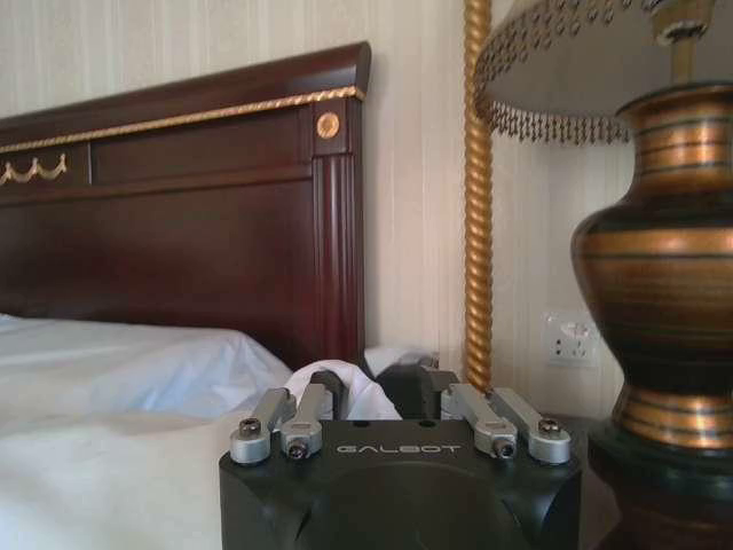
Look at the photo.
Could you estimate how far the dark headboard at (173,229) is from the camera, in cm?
96.8
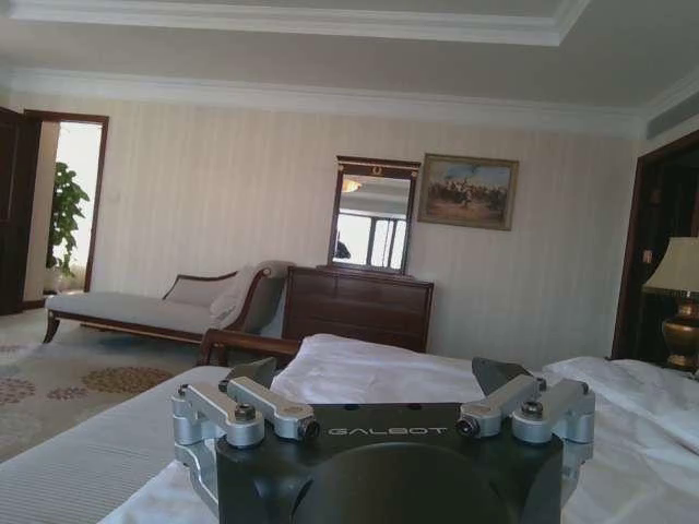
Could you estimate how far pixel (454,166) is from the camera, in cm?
373.6
